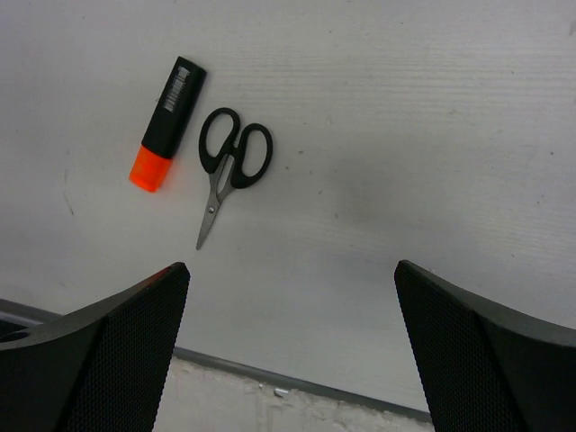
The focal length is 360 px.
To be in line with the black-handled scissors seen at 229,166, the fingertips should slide 0.05 meters to the left.
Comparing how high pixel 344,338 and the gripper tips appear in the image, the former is lower.
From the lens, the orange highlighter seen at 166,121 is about 0.26 meters away.
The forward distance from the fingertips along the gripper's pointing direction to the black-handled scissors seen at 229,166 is 0.12 meters.
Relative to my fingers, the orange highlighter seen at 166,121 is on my left.
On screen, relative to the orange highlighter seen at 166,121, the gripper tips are lower.
